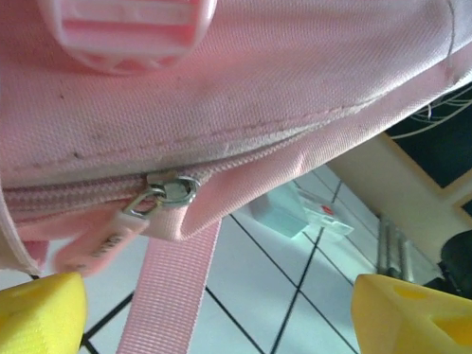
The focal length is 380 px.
lateral offset of the backpack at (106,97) from the gripper fingers? Use m. Answer in a sentence.
Answer:
The sideways correction needed to align the end effector with the backpack is 0.022 m left.
in gripper-cam coordinates, is the backpack an up move or a down move? Answer in a sentence.
Answer:
For pointing at the backpack, the required shift in the wrist image is up.
Need depth of the backpack from the camera. Use m. Answer in a sentence.
Answer:
Along the camera's viewing axis, the backpack is 0.072 m out.
